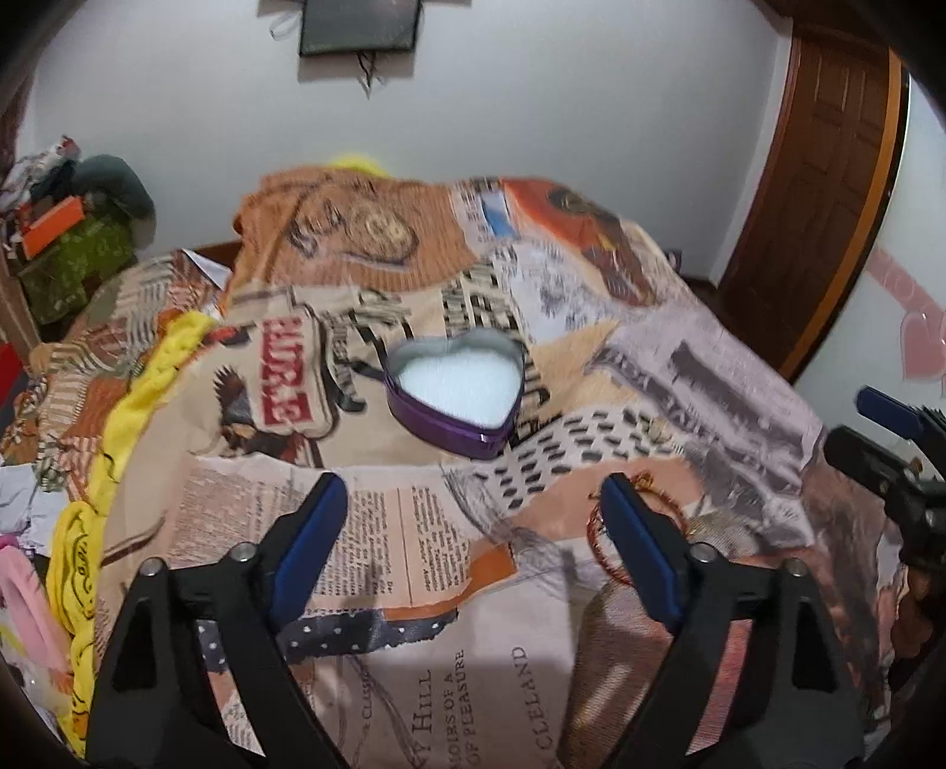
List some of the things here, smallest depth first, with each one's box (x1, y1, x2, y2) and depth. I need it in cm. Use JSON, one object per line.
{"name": "gold bangle", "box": [586, 471, 688, 586], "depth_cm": 17.9}
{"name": "purple heart-shaped box", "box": [384, 328, 525, 460], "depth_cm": 22.7}
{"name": "yellow fabric", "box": [328, 153, 390, 178], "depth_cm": 111.1}

